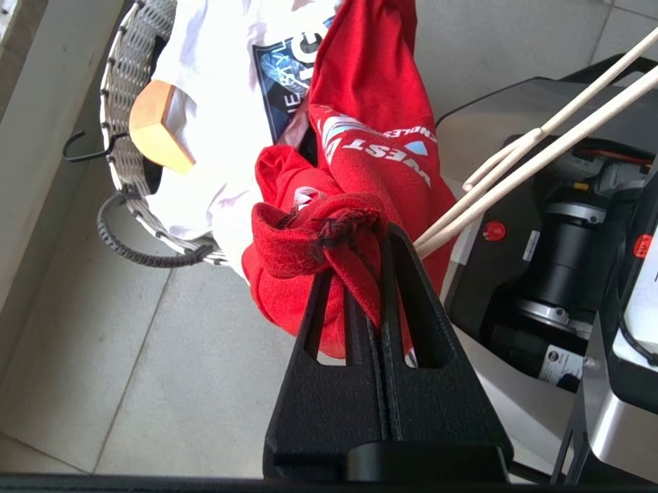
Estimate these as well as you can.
- For this image, determine the depth of the spot at (123, 441). Answer in a sentence.
- The camera sees the spot at (123, 441) at a depth of 837 mm.
- quick q: the spot at (411, 19) farther from cam than the spot at (3, 70)? Reply YES or NO.
- NO
- what is distance of the spot at (395, 26) to the camera
Answer in a sentence.
- Along the camera's viewing axis, the spot at (395, 26) is 475 mm out.
- For the spot at (92, 135) and the spot at (642, 106), whose distance to the camera is larger? Answer in a sentence.
- Of the spot at (92, 135) and the spot at (642, 106), the more remote from the camera is the spot at (92, 135).
- Depth of the spot at (122, 272) from the viewer? Answer in a sentence.
- The spot at (122, 272) appears at a camera distance of 851 mm.
- What is the Euclidean distance between the spot at (123, 441) and the spot at (395, 26)? Answer in a sentence.
- The spot at (123, 441) and the spot at (395, 26) are 846 mm apart.
